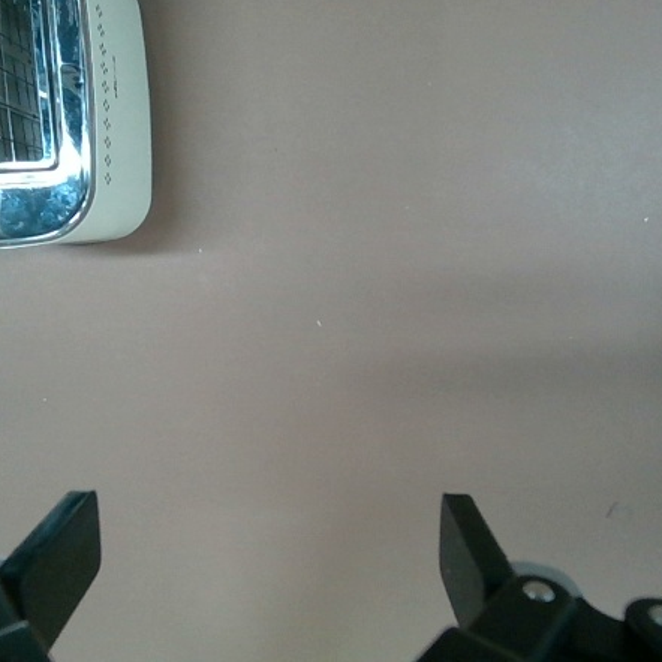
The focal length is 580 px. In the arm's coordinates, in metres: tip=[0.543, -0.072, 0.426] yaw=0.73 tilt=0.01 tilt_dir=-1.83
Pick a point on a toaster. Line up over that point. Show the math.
Toaster: pixel (3, 48)
Spot straight below the gripper: (300, 330)
Offset right in the picture: about -0.207 m
Offset up in the picture: about 0.232 m
Picture right, in the arm's axes = (cos(yaw), sin(yaw)) = (cos(0.73), sin(0.73)) = (0.745, 0.667)
Picture up, in the arm's axes = (-sin(yaw), cos(yaw)) = (-0.667, 0.745)
Move = offset right * picture right + offset up * picture up = -0.207 * (0.745, 0.667) + 0.232 * (-0.667, 0.745) = (-0.309, 0.035) m
Target = tip + move = (0.543, -0.072) + (-0.309, 0.035) = (0.234, -0.037) m
Distance to move = sqrt((-0.309)^2 + 0.035^2) = 0.311 m
Lined up already (within 0.02 m)? 0.311 >= 0.02, so no
